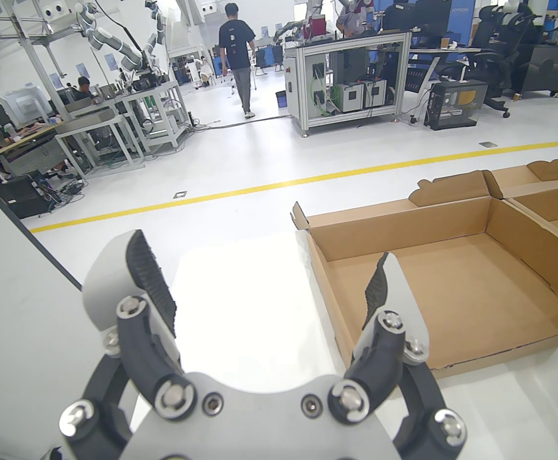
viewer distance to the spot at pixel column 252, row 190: 2.12 m.
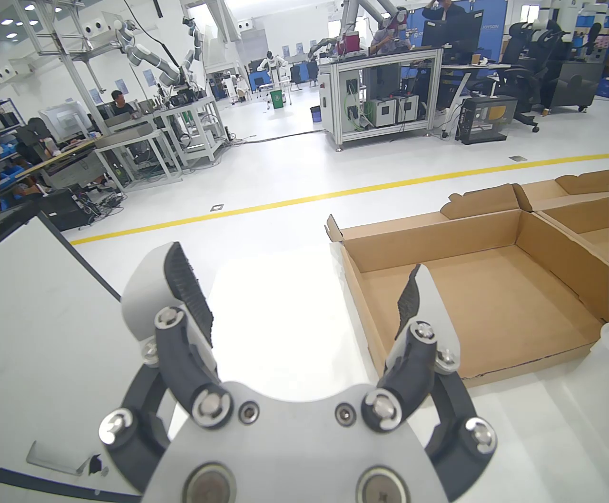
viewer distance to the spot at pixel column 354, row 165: 2.46 m.
